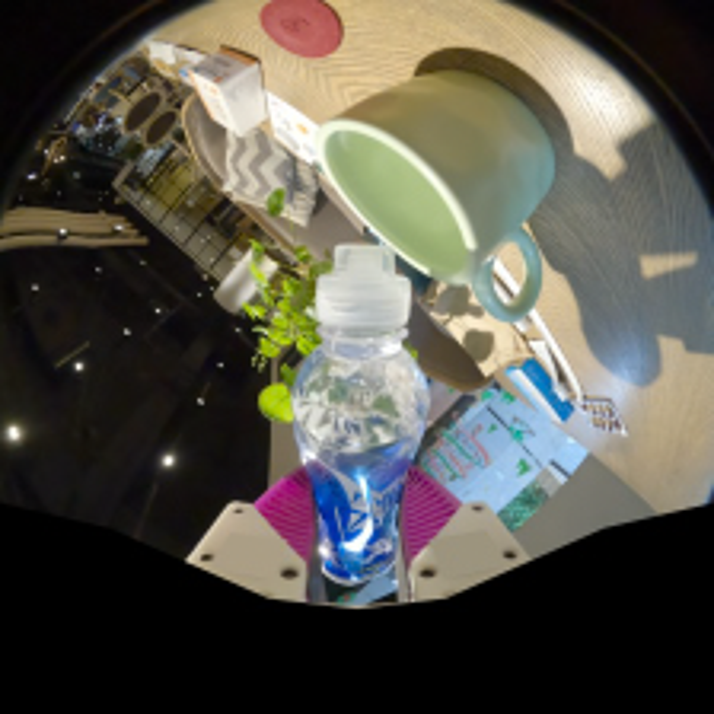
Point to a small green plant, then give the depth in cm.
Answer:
(288, 320), 35.2 cm

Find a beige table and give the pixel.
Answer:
[623,288]

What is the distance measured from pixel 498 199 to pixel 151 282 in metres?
5.569

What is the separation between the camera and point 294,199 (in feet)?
3.485

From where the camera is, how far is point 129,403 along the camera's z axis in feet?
7.283

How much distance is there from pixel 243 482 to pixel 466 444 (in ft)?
8.705

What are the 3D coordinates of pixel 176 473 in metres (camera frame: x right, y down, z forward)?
(-1.899, 1.230, 2.241)

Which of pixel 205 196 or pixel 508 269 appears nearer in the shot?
pixel 508 269

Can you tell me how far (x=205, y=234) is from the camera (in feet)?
16.501

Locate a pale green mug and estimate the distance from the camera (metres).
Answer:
[441,176], 0.069 metres

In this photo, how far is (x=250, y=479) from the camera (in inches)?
111.52

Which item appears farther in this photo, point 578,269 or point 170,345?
point 170,345

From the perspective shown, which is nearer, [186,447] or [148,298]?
[186,447]

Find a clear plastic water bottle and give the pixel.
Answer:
(358,400)

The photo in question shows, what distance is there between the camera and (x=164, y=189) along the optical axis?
13.927 ft

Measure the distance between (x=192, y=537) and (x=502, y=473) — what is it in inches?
105.51

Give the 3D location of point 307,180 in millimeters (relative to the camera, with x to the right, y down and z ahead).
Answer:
(-213, -730, 979)

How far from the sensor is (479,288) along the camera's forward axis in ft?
0.458

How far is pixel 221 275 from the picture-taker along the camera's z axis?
5.540 meters

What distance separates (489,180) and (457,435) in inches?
57.26

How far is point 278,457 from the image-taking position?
252.5 centimetres
